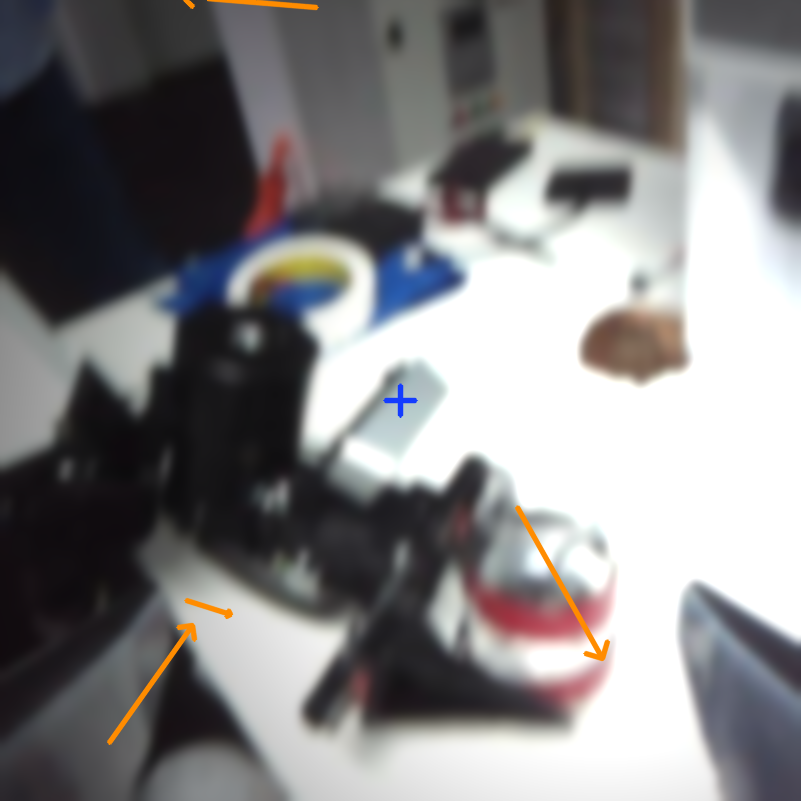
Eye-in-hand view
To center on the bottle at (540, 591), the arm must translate right.
